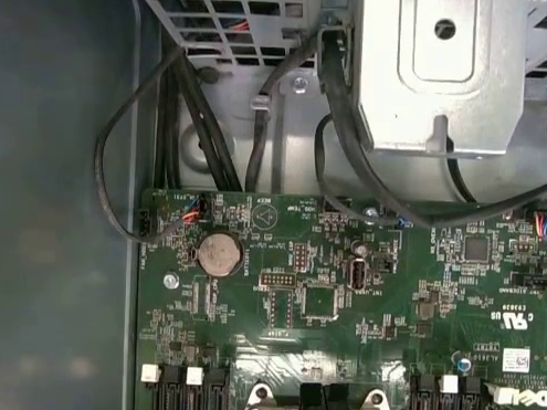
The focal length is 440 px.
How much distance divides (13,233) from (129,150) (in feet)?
0.279

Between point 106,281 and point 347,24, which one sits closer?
point 347,24

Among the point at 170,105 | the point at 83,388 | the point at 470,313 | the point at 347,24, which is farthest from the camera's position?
the point at 170,105

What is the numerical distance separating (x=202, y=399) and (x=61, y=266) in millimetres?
97

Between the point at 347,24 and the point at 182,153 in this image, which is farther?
the point at 182,153

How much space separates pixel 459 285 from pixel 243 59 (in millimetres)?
149

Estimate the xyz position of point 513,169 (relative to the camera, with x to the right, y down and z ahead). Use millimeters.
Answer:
(122, -18, 216)

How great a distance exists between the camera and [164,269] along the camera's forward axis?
0.214 metres

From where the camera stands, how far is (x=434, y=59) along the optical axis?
127 millimetres

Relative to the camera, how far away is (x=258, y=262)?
8.31 inches

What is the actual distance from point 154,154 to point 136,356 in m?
0.101

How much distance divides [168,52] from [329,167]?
9.3cm

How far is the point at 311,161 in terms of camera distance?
0.224m

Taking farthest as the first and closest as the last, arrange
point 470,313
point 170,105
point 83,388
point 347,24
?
1. point 170,105
2. point 470,313
3. point 83,388
4. point 347,24

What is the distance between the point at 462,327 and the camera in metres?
0.202

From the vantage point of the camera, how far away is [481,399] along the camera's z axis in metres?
0.193

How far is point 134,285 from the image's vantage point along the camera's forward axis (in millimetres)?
214

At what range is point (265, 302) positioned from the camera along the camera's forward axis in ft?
0.688

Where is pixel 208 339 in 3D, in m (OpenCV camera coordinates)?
(-0.032, 0.065, 0.211)

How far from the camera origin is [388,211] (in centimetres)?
20.7

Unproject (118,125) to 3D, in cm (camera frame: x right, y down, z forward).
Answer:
(-6.7, -3.4, 19.6)

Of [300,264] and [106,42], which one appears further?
[300,264]
